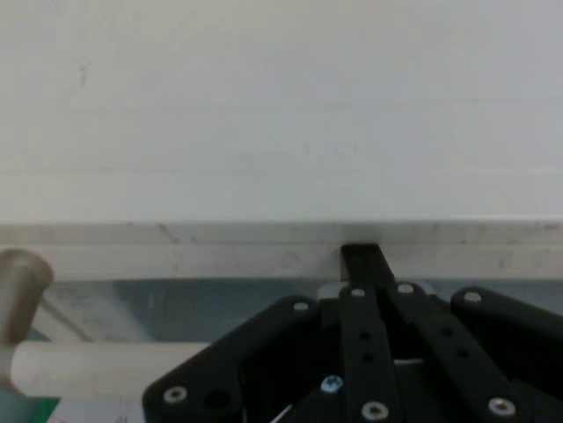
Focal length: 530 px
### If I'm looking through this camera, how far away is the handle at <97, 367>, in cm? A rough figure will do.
18 cm

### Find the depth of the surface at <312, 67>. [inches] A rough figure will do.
9 in

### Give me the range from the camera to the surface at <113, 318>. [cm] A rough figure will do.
29 cm

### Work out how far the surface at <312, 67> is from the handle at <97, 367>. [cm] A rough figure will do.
14 cm

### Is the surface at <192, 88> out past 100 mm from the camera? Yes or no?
yes

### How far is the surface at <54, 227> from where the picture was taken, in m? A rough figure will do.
0.19 m

